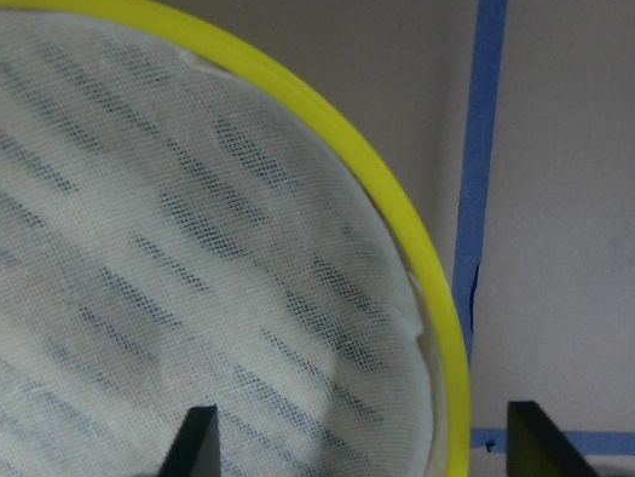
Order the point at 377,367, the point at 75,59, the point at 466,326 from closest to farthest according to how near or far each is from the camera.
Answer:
the point at 75,59, the point at 377,367, the point at 466,326

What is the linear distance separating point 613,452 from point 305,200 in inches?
6.39

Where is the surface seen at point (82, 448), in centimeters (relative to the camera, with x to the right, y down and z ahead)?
(-7.7, 6.9, 18.7)

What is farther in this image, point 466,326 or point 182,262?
point 466,326

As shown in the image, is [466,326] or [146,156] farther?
[466,326]

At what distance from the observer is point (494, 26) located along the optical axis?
0.184 meters

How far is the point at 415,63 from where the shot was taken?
18.5 cm

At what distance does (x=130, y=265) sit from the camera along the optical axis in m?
0.176

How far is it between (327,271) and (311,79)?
6.4cm

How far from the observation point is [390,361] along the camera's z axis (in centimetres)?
18.4

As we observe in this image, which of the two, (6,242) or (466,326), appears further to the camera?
(466,326)

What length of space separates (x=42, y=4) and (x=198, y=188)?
65 mm

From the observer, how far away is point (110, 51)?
0.544 feet

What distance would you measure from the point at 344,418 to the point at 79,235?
0.337ft

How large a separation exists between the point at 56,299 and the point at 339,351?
0.298 ft

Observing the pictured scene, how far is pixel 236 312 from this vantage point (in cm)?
18.1

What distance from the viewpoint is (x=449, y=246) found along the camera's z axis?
0.654 ft

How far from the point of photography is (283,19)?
0.589ft

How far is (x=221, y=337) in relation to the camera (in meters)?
0.182

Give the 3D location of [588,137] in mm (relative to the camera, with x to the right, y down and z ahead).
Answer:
(96, -36, 196)

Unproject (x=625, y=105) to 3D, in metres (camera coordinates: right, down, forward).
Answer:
(0.109, -0.047, 0.194)

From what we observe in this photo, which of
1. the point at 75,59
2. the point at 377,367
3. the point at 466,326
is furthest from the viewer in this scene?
the point at 466,326

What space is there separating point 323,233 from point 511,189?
71 millimetres
